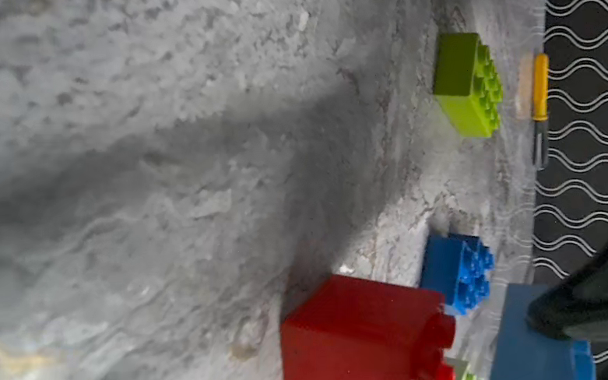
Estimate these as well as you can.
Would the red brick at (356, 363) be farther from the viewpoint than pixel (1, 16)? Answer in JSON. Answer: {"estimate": true}
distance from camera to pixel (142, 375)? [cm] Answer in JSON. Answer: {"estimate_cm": 10.9}
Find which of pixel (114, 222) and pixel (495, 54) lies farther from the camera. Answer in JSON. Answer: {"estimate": "pixel (495, 54)"}
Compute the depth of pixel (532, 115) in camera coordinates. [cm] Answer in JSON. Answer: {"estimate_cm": 59.7}
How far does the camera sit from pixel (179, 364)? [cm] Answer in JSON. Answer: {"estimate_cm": 11.7}
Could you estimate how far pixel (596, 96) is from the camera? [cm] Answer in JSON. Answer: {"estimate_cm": 67.0}
